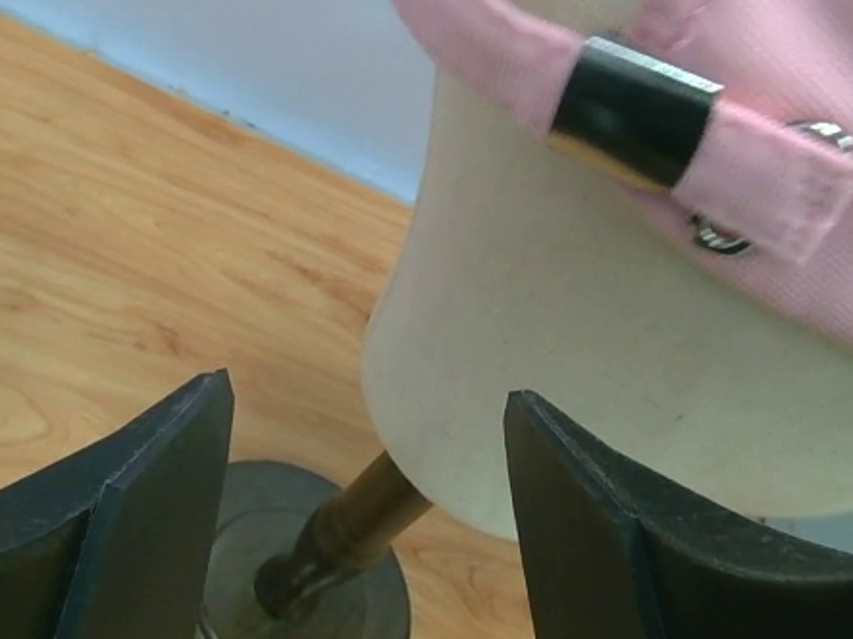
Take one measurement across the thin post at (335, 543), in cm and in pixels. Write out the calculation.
True span ≈ 3.2 cm
Edge pixels: (312, 517), (361, 573)
Span in pixels = √((361 − 312)² + (573 − 517)²) = 74 px
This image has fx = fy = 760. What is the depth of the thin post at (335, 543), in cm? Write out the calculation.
Depth = focal length × true span ÷ span in pixels = 760 × 3.2 ÷ 74 = 32.9 cm
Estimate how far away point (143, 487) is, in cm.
9.4
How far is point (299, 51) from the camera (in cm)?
62.2
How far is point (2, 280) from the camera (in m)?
0.441
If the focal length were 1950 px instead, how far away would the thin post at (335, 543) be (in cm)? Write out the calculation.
Depth = focal length × true span ÷ span in pixels = 1950 × 3.2 ÷ 74 = 84.3 cm
